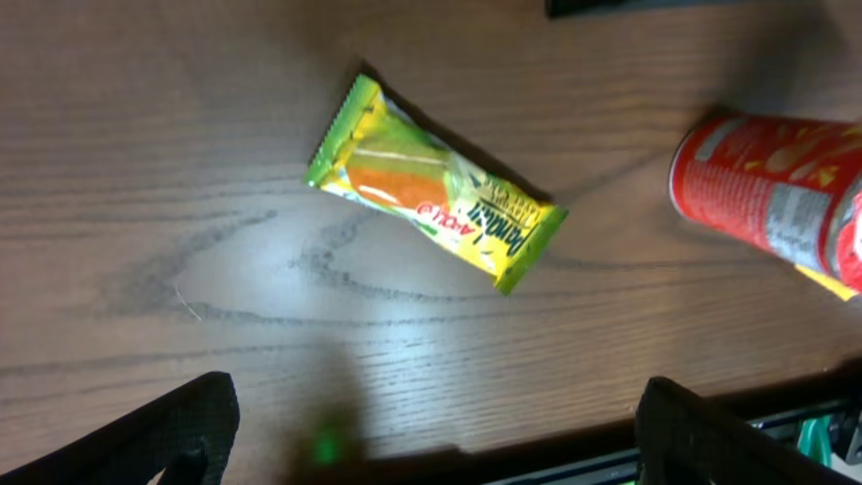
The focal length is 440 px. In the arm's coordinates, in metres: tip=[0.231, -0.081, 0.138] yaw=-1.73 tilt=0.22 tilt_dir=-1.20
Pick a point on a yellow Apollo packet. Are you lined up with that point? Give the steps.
Yellow Apollo packet: at (384, 163)
Going straight down, the gripper lands at: (379, 211)
Gap right in the picture ≈ 0.001 m
Gap up in the picture ≈ 0.029 m
Picture right, in the arm's axes = (cos(yaw), sin(yaw)) = (cos(-1.73), sin(-1.73)) = (-0.159, -0.987)
Picture up, in the arm's axes = (-sin(yaw), cos(yaw)) = (0.987, -0.159)
Move = gap right * picture right + gap up * picture up = 0.001 * (-0.159, -0.987) + 0.029 * (0.987, -0.159) = (0.028, -0.006) m
Goal = tip + move = (0.231, -0.081) + (0.028, -0.006) = (0.259, -0.087) m
Length of the move = sqrt(0.028^2 + (-0.006)^2) = 0.029 m
Lined up (within 0.02 m)? 0.029 >= 0.02, so no
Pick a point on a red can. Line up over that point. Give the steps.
Red can: at (764, 169)
Going straight down, the gripper lands at: (379, 211)
Gap right in the picture ≈ 0.171 m
Gap up in the picture ≈ 0.031 m
Picture right, in the arm's axes = (cos(yaw), sin(yaw)) = (cos(-1.73), sin(-1.73)) = (-0.159, -0.987)
Picture up, in the arm's axes = (-sin(yaw), cos(yaw)) = (0.987, -0.159)
Move = gap right * picture right + gap up * picture up = 0.171 * (-0.159, -0.987) + 0.031 * (0.987, -0.159) = (0.003, -0.174) m
Goal = tip + move = (0.231, -0.081) + (0.003, -0.174) = (0.234, -0.255) m
Length of the move = sqrt(0.003^2 + (-0.174)^2) = 0.174 m
Lined up before moving (within 0.02 m)? 0.174 >= 0.02, so no
